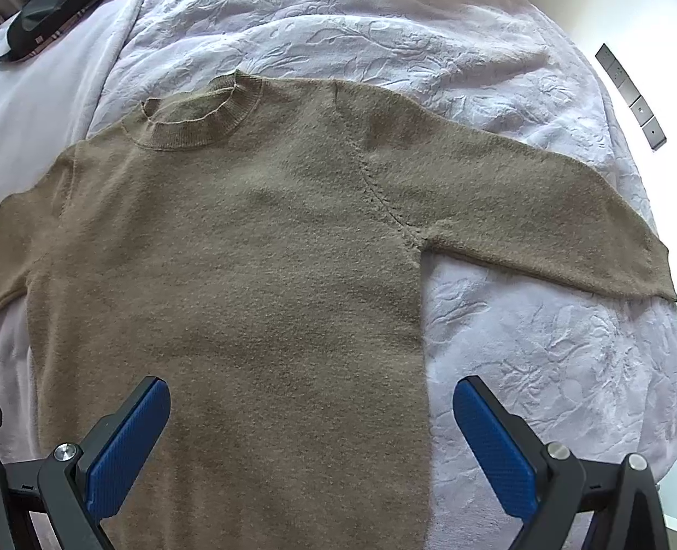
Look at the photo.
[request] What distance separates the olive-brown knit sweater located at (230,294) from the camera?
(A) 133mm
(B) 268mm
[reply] (B) 268mm
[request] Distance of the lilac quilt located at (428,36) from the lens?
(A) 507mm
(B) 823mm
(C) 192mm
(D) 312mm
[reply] (D) 312mm
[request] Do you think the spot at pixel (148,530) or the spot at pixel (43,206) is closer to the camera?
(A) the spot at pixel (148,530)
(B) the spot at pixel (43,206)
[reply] (A) the spot at pixel (148,530)
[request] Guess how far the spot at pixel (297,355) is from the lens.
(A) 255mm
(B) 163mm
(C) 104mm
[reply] (A) 255mm
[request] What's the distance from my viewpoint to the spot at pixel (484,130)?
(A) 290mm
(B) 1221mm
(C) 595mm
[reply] (A) 290mm
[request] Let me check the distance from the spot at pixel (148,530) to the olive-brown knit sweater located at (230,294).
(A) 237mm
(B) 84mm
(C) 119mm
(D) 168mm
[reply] (A) 237mm
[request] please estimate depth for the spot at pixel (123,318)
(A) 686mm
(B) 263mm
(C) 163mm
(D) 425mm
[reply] (B) 263mm
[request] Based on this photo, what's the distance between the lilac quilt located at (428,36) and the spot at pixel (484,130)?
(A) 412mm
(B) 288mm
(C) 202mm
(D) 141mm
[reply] (D) 141mm
